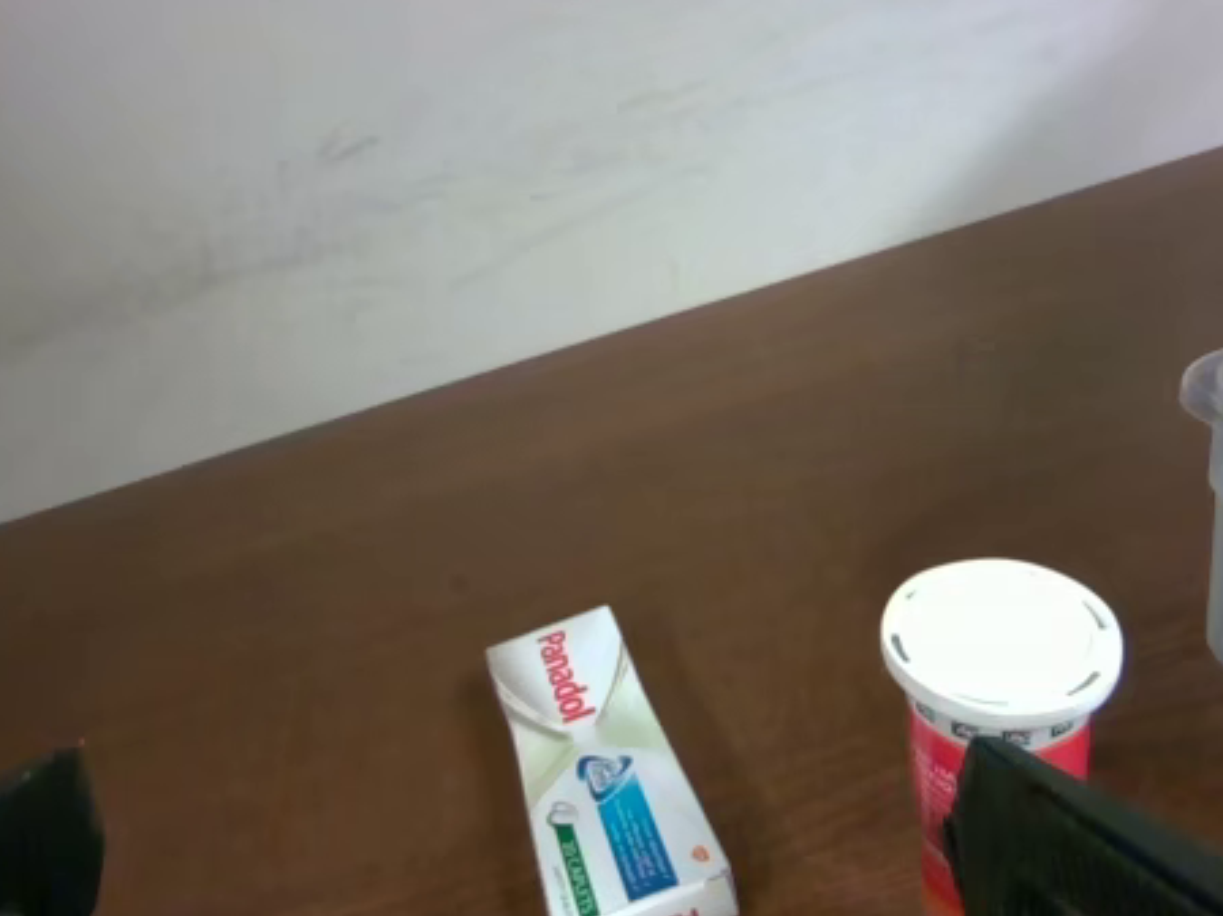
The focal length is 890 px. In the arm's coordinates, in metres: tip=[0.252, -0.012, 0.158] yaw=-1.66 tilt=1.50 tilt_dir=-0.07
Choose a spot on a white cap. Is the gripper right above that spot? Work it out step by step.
White cap: at (998, 629)
Going straight down, the gripper lands: below the picture
Error right in the picture ≈ 0.070 m
Error up in the picture ≈ 0.047 m
Picture right, in the arm's axes = (cos(yaw), sin(yaw)) = (cos(-1.66), sin(-1.66)) = (-0.089, -0.996)
Picture up, in the arm's axes = (-sin(yaw), cos(yaw)) = (0.996, -0.089)
Move = error right · picture right + error up · picture up = 0.070 · (-0.089, -0.996) + 0.047 · (0.996, -0.089) = (0.041, -0.074) m
Target = tip + move = (0.252, -0.012) + (0.041, -0.074) = (0.293, -0.086) m
Length of the move = √(0.041² + (-0.074)²) = 0.085 m
Lined up (within 0.02 m)? 0.085 ≥ 0.02, so no
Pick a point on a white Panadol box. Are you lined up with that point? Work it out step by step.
White Panadol box: at (629, 854)
Going straight down, the gripper lands: below the picture
Error right in the picture ≈ -0.011 m
Error up in the picture ≈ 0.095 m
Picture right, in the arm's axes = (cos(yaw), sin(yaw)) = (cos(-1.66), sin(-1.66)) = (-0.089, -0.996)
Picture up, in the arm's axes = (-sin(yaw), cos(yaw)) = (0.996, -0.089)
Move = error right · picture right + error up · picture up = -0.011 · (-0.089, -0.996) + 0.095 · (0.996, -0.089) = (0.096, 0.003) m
Target = tip + move = (0.252, -0.012) + (0.096, 0.003) = (0.348, -0.009) m
Length of the move = √(0.096² + 0.003²) = 0.096 m
Lined up (within 0.02 m)? 0.096 ≥ 0.02, so no
